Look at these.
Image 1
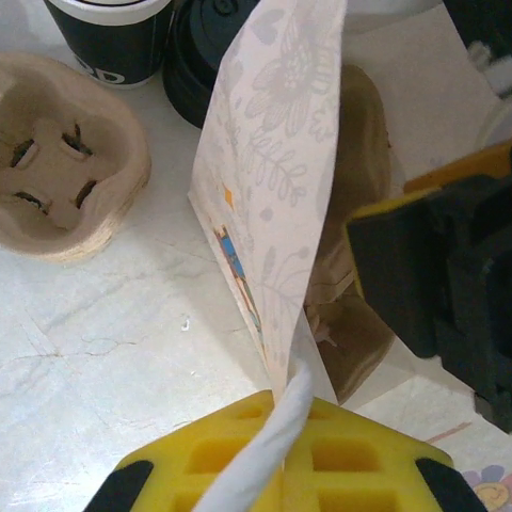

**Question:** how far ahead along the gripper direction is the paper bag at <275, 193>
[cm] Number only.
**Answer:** 1.8

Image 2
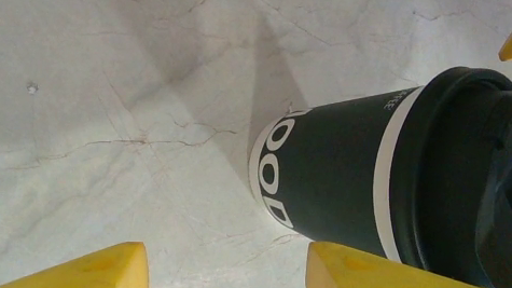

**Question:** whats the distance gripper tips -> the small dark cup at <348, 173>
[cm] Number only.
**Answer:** 7.9

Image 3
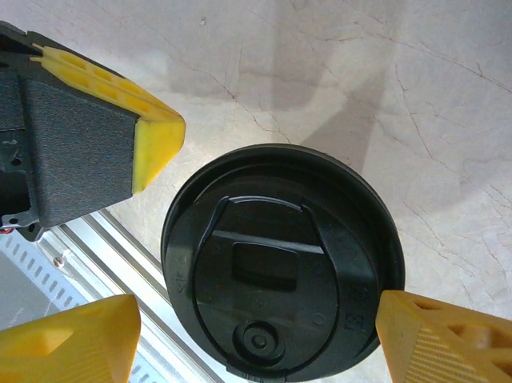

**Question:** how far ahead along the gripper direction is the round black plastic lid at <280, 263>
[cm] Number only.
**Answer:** 1.2

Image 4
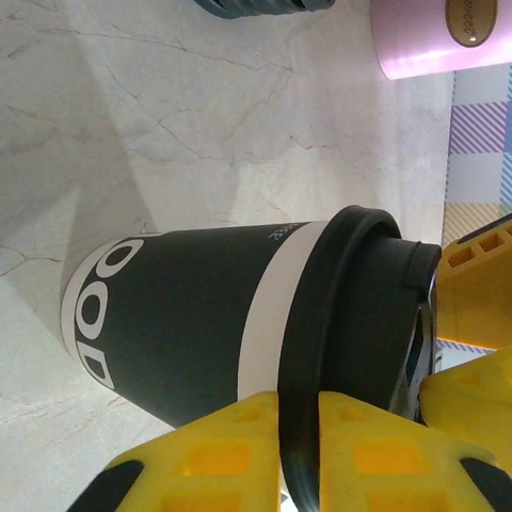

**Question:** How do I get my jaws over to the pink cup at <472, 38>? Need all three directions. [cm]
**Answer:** right: 15.0, up: 8.5, forward: 32.8

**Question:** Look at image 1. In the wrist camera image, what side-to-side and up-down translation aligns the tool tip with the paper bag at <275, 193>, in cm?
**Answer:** left: 0.2, up: 4.6

